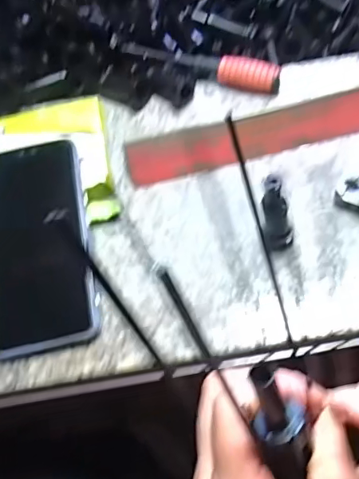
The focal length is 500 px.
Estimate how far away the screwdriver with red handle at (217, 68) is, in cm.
44.7
